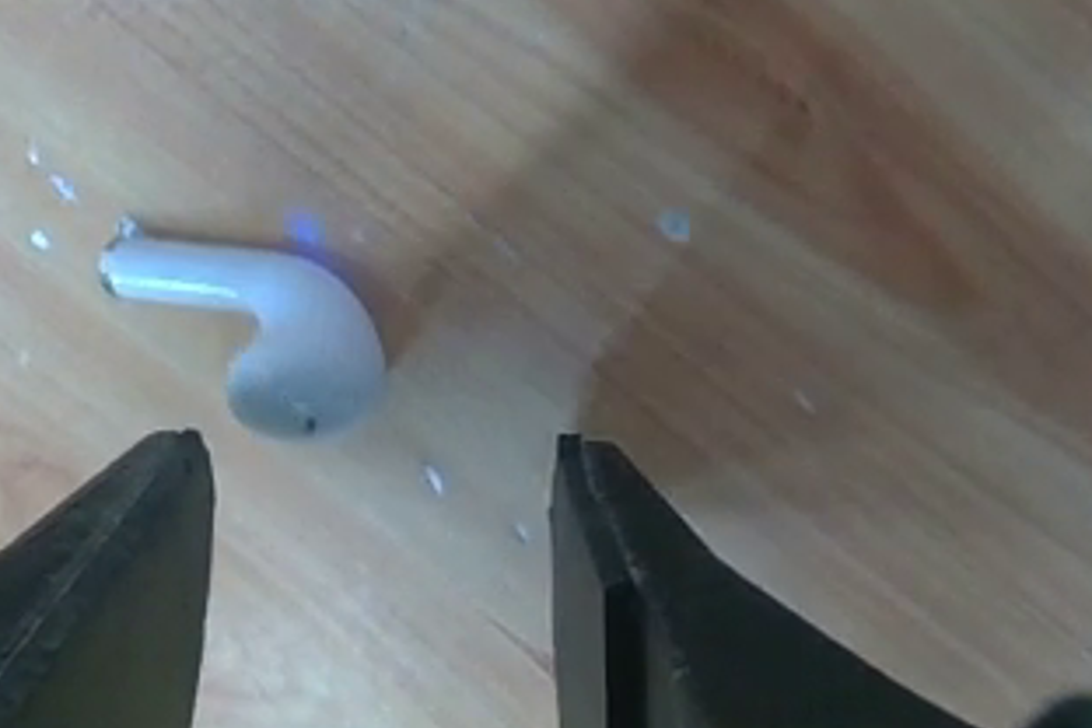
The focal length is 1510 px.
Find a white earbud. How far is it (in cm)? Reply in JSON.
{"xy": [309, 369], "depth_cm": 15.2}
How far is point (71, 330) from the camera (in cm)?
16.5
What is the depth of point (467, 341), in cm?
14.9
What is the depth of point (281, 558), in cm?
17.1
